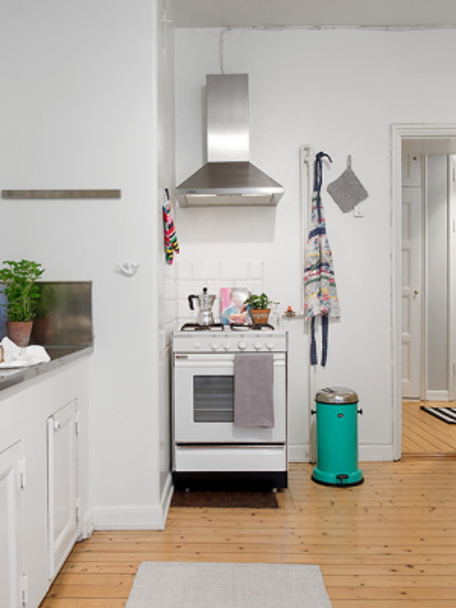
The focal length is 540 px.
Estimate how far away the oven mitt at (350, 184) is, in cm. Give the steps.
Endpoints: (350, 155), (344, 212)
Physical span: about 39.4 cm
Apparent span = sqrt((350 - 344)^2 + (212 - 155)^2) = 57 px
Distance from the camera = focal length * physical span / apparent span = 540 * 39.4 / 57 = 373.3 cm
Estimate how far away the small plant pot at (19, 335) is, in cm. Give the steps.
Endpoints: (6, 326), (32, 326)
Physical span: about 11.6 cm
Apparent span = 32 - 6 = 26 px
Distance from the camera = focal length * physical span / apparent span = 540 * 11.6 / 26 = 240.9 cm
